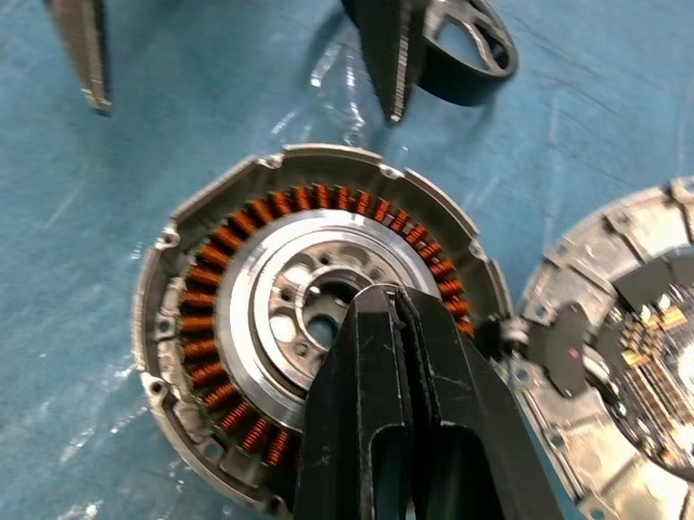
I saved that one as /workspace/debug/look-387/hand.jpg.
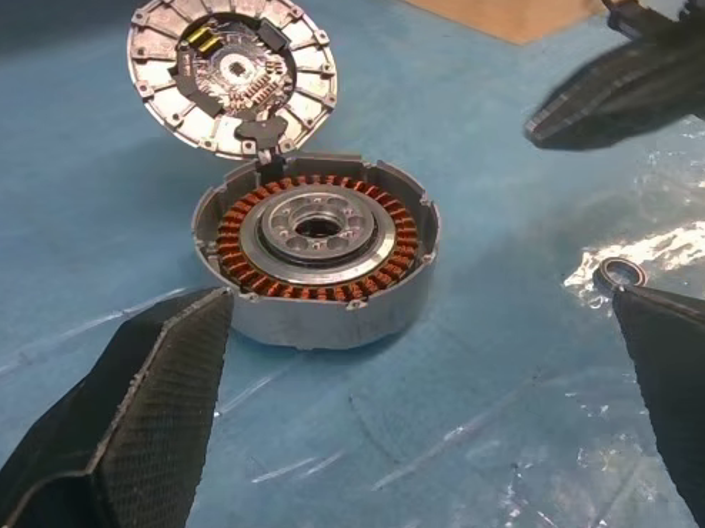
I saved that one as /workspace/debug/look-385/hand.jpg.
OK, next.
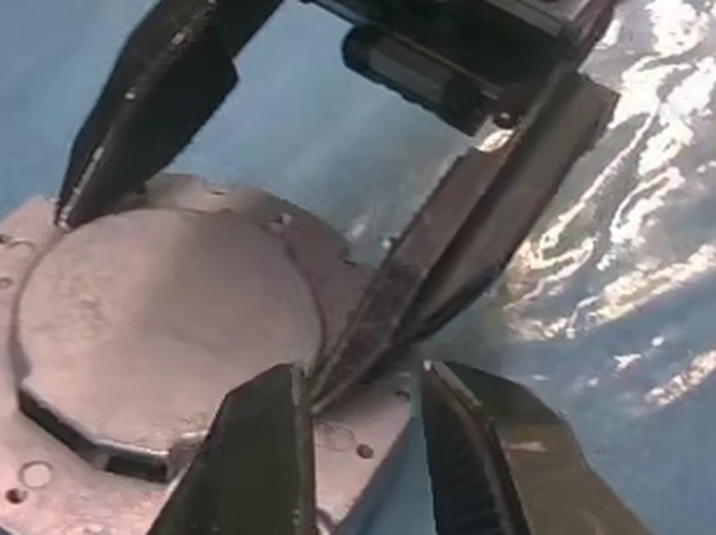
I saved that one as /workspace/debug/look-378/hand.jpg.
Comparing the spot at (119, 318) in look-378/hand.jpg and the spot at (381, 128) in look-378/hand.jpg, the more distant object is the spot at (381, 128) in look-378/hand.jpg.
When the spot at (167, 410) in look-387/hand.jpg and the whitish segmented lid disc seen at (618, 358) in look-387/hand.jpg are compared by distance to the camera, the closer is the spot at (167, 410) in look-387/hand.jpg.
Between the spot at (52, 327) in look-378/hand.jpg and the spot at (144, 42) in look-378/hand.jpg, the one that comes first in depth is the spot at (52, 327) in look-378/hand.jpg.
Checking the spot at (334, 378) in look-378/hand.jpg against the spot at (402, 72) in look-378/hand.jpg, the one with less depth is the spot at (334, 378) in look-378/hand.jpg.
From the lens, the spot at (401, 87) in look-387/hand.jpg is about 12 cm away.
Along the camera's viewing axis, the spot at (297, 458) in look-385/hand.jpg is 18 cm out.
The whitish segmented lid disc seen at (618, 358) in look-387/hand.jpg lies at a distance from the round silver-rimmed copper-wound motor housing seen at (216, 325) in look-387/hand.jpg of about 10 cm.
